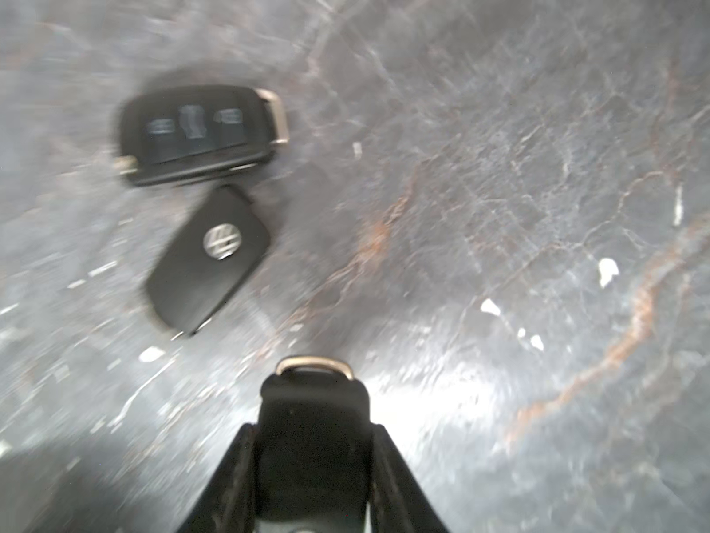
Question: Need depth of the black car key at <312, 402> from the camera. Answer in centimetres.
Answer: 8.1cm

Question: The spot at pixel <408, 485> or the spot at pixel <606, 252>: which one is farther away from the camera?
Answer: The spot at pixel <606, 252>

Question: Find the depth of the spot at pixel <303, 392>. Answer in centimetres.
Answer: 8.2cm

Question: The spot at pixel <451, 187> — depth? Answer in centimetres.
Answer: 13.1cm

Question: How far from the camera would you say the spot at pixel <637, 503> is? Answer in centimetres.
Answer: 14.9cm

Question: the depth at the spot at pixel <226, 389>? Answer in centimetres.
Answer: 13.9cm

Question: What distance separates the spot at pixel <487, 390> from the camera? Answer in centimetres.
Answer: 14.2cm

